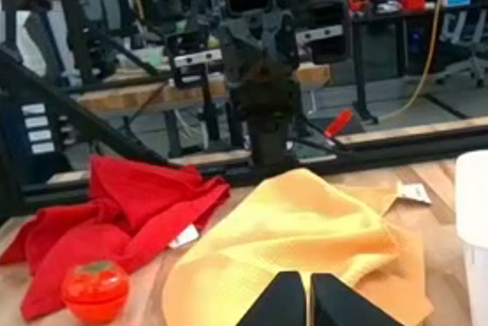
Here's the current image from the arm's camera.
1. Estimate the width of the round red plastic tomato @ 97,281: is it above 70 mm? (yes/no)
No.
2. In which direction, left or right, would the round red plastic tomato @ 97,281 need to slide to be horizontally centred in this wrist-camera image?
Right.
